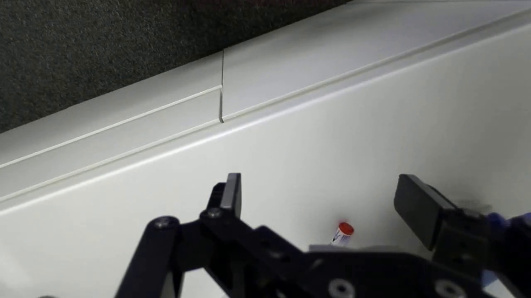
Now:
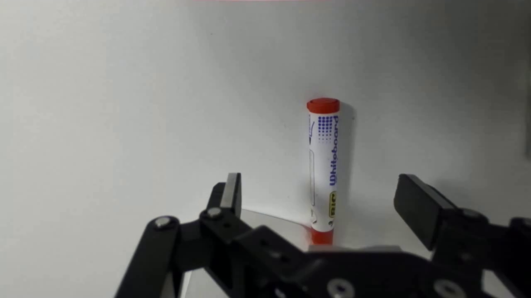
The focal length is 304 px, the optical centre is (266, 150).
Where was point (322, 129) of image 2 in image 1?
[341, 239]
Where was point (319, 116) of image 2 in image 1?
[343, 234]
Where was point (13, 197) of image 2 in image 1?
hidden
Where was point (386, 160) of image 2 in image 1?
hidden
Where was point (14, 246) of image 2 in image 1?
hidden
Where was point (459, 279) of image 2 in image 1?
on the gripper
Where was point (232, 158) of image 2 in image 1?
[293, 236]
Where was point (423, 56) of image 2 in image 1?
[393, 220]
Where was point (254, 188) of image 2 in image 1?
hidden
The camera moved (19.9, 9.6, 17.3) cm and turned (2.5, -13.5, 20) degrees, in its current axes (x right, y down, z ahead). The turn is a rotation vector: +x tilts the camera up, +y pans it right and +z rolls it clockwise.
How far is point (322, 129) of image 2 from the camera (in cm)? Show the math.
In image 1: (341, 239)
Lens distortion: small
Without the rotation = (341, 239) rotated by (-2.5, 13.5, -20) degrees = (456, 215)
Disparity in x = 456 - 322 = 134 px
Pixels from centre = 456 - 266 = 190 px
Depth = (focal length * move right - pixels from centre * move ahead) / disparity = (304 * 19.9 - 190 * 17.3) / 134 = (6049.6 - 3287) / 134 = 2762.6 / 134 = 20.6 cm
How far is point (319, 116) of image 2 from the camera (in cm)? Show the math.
In image 1: (343, 234)
Lens distortion: small
Without the rotation = (343, 234) rotated by (-2.5, 13.5, -20) degrees = (457, 209)
Disparity in x = 457 - 319 = 138 px
Pixels from centre = 457 - 266 = 191 px
Depth = (focal length * move right - pixels from centre * move ahead) / disparity = (304 * 19.9 - 191 * 17.3) / 138 = (6049.6 - 3304.3) / 138 = 2745.3 / 138 = 19.9 cm
